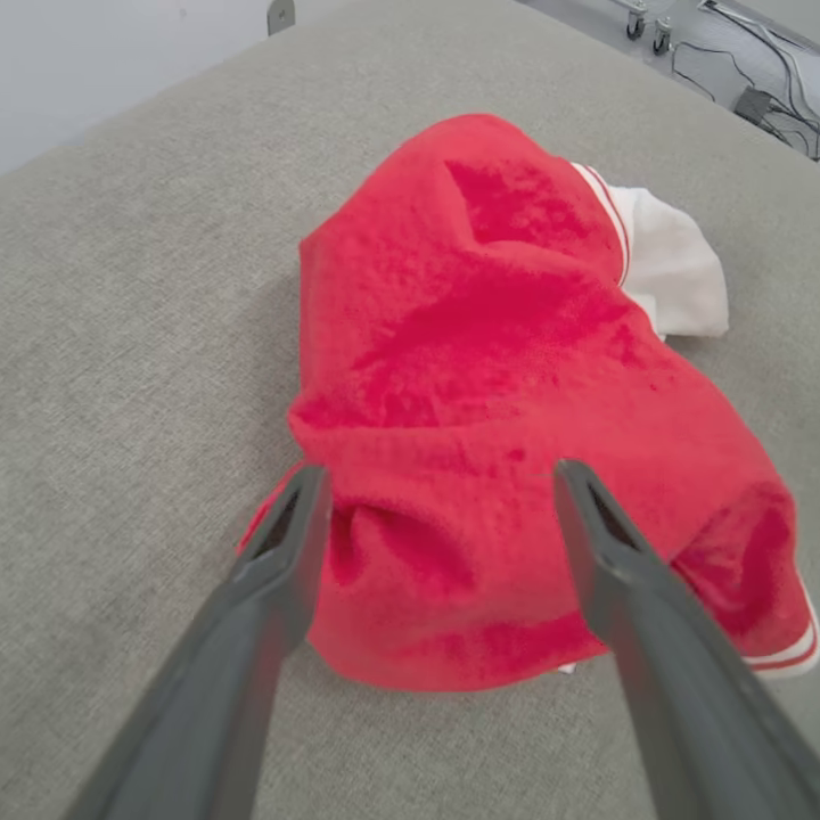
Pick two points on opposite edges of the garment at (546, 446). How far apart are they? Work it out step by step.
True span ~ 18.3 cm
Endpoints: (516, 129), (567, 662)
Span in the image = sqrt((567 - 516)**2 + (662 - 129)**2) = 535 px
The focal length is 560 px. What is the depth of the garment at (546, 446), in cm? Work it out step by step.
Distance = focal length * true span / span in the image = 560 * 18.3 / 535 = 19.2 cm
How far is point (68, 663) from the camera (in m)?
0.172
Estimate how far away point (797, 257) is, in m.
0.376
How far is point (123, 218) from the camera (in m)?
0.272
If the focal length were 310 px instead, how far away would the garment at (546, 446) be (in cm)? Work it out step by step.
Distance = focal length * true span / span in the image = 310 * 18.3 / 535 = 10.6 cm
